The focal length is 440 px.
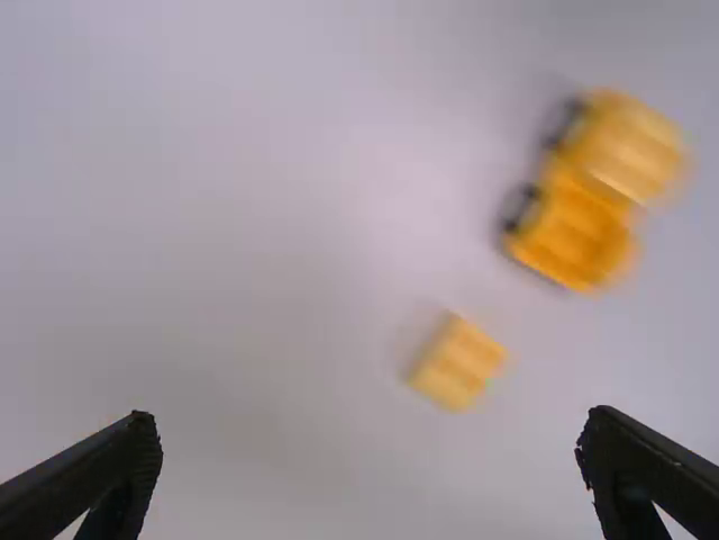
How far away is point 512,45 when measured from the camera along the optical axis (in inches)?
9.12

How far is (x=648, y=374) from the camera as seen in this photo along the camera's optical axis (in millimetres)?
262

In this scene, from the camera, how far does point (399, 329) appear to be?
24.1 centimetres

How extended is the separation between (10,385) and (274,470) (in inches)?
5.59

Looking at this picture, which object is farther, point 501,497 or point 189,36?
point 501,497

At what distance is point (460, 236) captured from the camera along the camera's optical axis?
0.240m

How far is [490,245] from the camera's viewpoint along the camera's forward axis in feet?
0.795

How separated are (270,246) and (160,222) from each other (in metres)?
0.056

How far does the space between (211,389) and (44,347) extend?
0.282 ft

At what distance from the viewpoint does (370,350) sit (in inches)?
9.48

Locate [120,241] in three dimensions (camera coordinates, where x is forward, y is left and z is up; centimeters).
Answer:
(22.0, 12.6, 1.7)

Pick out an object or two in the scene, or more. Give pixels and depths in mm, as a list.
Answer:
- car (601, 191): 216 mm
- block (458, 362): 229 mm

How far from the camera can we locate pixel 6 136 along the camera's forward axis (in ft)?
0.687

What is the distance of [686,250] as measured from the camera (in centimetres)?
25.6

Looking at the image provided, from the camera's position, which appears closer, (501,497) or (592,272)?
(592,272)

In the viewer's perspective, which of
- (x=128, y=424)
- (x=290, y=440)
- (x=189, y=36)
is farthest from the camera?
(x=290, y=440)

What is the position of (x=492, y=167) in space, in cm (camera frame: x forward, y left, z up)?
(23.8, -6.7, 5.8)

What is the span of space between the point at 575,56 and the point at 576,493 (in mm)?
254
